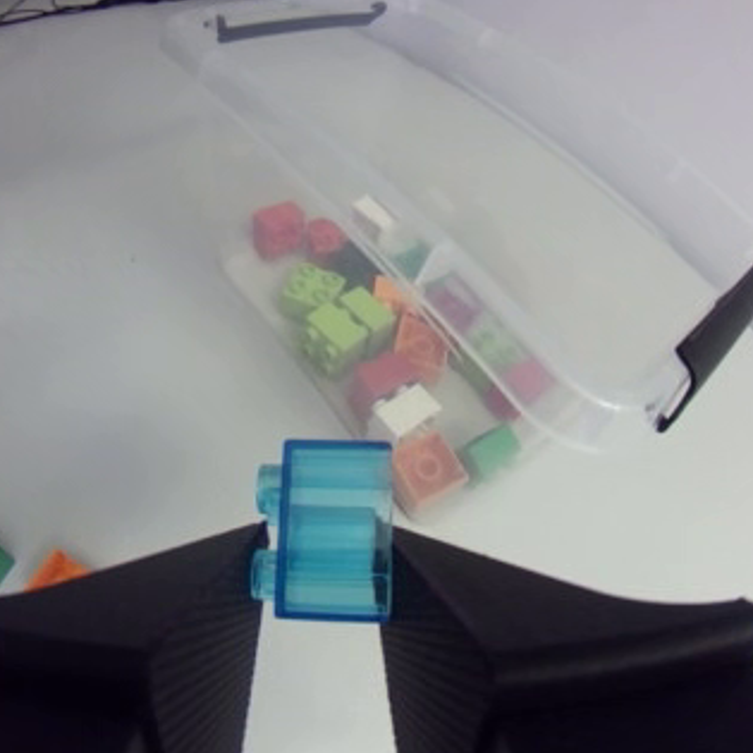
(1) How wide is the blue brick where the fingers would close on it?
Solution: I'd estimate 0.8 inches.
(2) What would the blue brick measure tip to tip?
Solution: It's 1.3 inches long.
